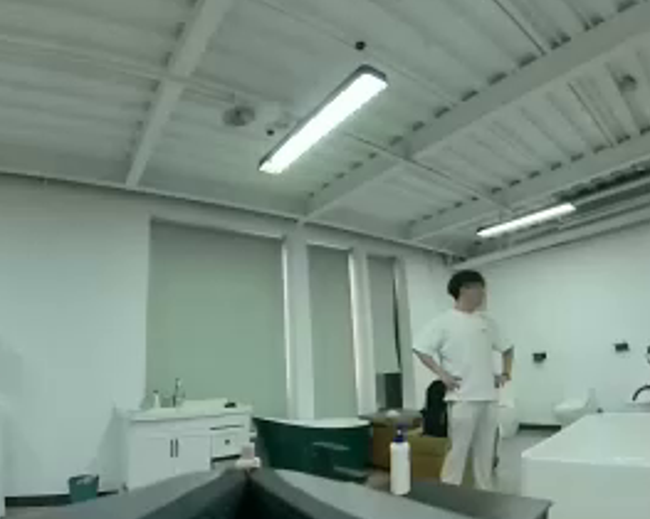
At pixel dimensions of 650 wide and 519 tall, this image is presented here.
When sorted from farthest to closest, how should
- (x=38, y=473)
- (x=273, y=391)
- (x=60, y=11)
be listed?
(x=273, y=391)
(x=38, y=473)
(x=60, y=11)

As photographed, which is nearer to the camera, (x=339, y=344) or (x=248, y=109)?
(x=248, y=109)

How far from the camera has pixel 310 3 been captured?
171.7cm

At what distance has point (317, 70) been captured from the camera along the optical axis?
219.9 centimetres

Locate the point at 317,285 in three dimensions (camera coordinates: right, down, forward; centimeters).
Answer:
(-8.0, 29.6, 429.2)

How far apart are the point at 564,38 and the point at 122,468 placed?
13.842ft

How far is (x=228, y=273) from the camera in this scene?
11.986 ft

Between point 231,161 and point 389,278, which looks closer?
point 231,161

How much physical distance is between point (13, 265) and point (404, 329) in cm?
439.3

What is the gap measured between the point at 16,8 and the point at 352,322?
4185 millimetres

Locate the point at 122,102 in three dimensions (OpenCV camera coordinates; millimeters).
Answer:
(-1313, -1084, 2183)

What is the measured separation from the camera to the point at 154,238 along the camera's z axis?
3206mm

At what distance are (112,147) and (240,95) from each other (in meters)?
1.26

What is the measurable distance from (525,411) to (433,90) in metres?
4.42

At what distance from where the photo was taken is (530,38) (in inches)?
78.45

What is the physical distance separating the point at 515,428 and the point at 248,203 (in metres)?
4.34

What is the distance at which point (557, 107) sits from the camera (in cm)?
265.0

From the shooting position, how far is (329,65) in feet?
7.10

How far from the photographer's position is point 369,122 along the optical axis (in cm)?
278.9

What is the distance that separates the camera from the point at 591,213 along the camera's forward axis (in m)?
4.11

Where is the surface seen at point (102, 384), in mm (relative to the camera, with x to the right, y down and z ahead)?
(-1727, 976, 2490)

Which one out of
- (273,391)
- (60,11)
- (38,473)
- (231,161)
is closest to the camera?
(60,11)

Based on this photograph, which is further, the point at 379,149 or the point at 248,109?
the point at 379,149
